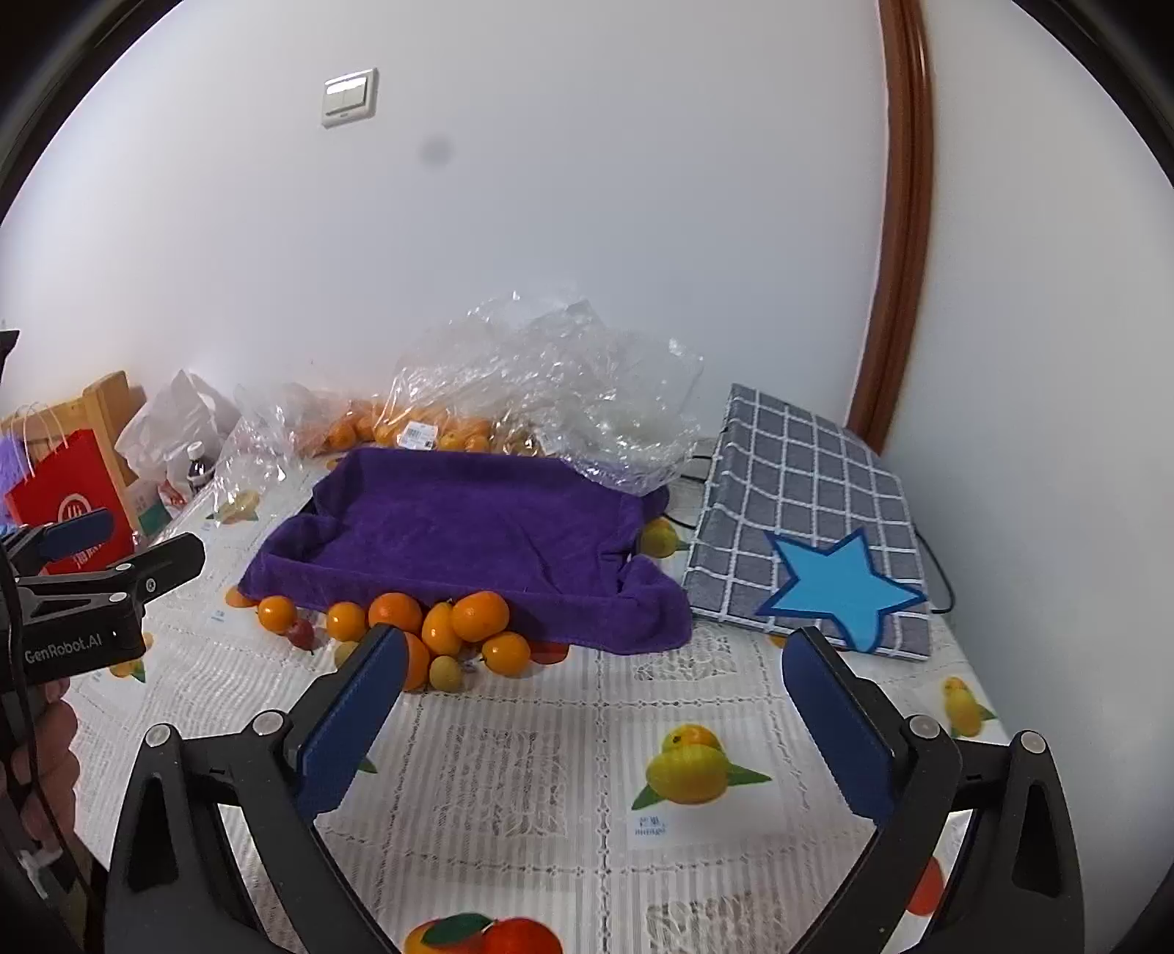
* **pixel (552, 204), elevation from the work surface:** 31.9 cm
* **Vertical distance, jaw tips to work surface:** 17.0 cm
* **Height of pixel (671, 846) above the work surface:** 0.0 cm
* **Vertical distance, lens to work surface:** 27.1 cm
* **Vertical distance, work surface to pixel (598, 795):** 0.0 cm
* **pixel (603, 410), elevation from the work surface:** 7.9 cm
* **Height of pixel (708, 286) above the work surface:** 21.9 cm
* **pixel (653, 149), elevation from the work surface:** 40.9 cm
